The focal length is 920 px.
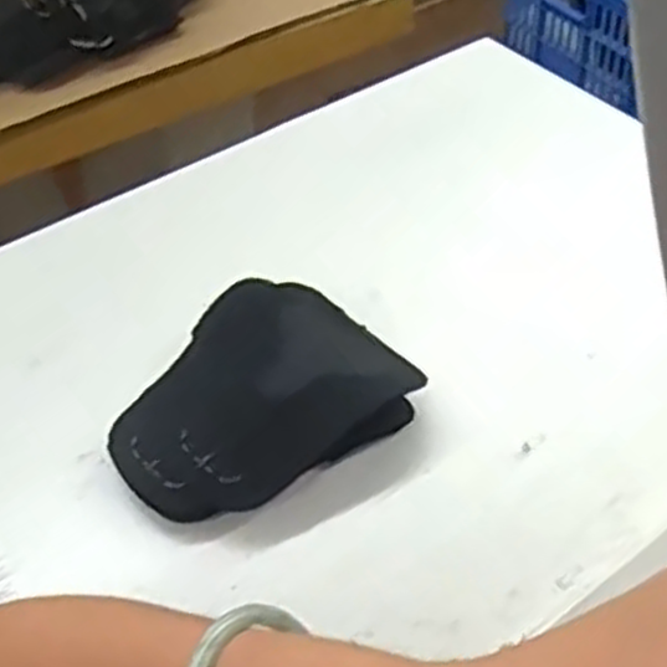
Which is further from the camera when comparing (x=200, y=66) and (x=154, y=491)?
(x=200, y=66)

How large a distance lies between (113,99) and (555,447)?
450 mm

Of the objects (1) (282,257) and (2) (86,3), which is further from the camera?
(2) (86,3)

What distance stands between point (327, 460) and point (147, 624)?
0.161 meters

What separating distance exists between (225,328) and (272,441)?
8.0 centimetres

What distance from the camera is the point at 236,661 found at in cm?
27.4

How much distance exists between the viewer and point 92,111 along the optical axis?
2.350 ft

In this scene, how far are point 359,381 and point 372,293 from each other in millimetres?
109

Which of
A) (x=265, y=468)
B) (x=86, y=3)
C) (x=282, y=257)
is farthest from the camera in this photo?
(x=86, y=3)

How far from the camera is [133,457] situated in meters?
0.470

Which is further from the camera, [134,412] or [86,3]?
[86,3]

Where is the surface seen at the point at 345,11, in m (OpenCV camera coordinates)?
(0.011, -0.278, 0.773)

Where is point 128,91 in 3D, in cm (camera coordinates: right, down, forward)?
(-16.5, -19.5, 72.2)

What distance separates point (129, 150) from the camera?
0.770 m

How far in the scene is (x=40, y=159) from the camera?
2.393ft

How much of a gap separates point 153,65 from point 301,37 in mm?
132

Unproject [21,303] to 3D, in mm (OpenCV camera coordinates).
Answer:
(-191, -19, 561)

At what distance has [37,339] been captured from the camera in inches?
21.39

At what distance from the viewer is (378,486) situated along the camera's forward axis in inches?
18.35

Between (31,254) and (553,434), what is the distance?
13.70 inches

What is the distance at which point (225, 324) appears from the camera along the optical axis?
509 millimetres

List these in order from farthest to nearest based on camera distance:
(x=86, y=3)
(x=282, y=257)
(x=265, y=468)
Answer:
(x=86, y=3) > (x=282, y=257) > (x=265, y=468)

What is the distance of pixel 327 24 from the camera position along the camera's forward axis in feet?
2.536
